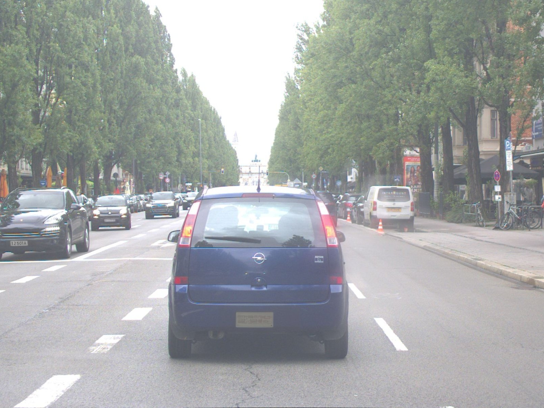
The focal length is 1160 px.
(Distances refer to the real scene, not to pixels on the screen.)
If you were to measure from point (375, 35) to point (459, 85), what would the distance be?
52.4ft

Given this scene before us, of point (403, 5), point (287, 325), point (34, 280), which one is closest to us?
point (287, 325)

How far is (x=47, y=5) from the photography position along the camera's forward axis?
77.5 meters

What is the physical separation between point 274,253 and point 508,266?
14651 millimetres

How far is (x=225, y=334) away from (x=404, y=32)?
2111 inches

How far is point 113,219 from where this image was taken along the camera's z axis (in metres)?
48.4

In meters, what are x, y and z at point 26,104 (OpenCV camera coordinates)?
(-14.52, -5.83, 69.03)

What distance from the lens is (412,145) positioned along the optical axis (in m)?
73.0

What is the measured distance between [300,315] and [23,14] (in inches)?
2525

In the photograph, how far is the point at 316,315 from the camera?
391 inches

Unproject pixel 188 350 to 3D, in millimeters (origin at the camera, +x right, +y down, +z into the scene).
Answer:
(-728, 1274, 10187)

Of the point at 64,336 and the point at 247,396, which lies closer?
the point at 247,396

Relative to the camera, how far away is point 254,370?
1015 cm

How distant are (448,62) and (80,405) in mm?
43736

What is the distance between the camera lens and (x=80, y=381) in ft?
31.6

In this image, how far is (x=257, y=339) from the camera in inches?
390

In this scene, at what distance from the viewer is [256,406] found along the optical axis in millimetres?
8528

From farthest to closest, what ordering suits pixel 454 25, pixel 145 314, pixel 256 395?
pixel 454 25 → pixel 145 314 → pixel 256 395

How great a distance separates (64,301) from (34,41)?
61108mm

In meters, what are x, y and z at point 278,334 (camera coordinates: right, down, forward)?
(0.06, 1.10, 9.92)

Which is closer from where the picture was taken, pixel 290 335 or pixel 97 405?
pixel 97 405

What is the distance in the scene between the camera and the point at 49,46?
7871 cm

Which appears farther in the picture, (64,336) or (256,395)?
(64,336)
